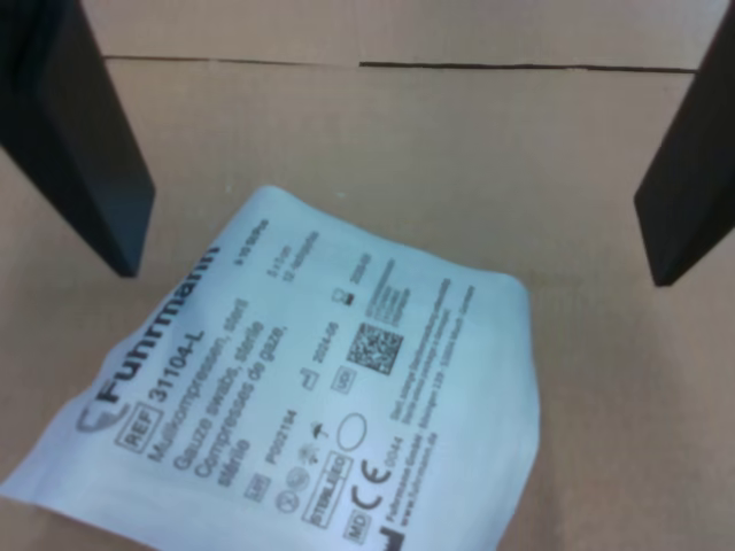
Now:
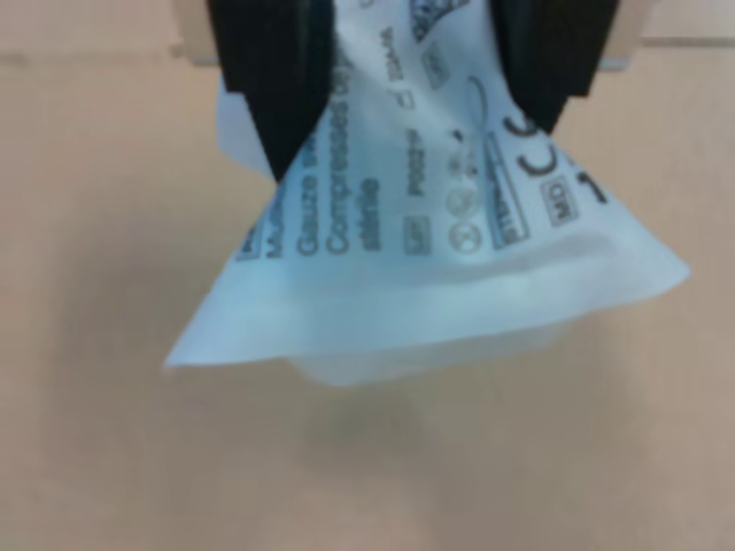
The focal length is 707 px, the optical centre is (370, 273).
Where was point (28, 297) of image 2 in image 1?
out of view
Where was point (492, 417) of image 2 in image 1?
hidden
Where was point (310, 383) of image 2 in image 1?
hidden
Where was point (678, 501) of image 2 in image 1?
out of view
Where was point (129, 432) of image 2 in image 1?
out of view
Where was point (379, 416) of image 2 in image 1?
hidden
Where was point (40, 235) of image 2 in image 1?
out of view
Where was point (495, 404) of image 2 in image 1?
hidden
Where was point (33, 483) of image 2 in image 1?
out of view
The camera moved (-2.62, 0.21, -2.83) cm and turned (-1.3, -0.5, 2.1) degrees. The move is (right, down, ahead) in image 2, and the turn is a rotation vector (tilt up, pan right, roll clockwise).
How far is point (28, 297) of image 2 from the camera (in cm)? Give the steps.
Same point in image 1: out of view, so can't triangulate
Estimated depth ≈ 17.6 cm
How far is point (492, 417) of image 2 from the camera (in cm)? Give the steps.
Same point in image 1: hidden, so can't triangulate
Estimated depth ≈ 17.1 cm
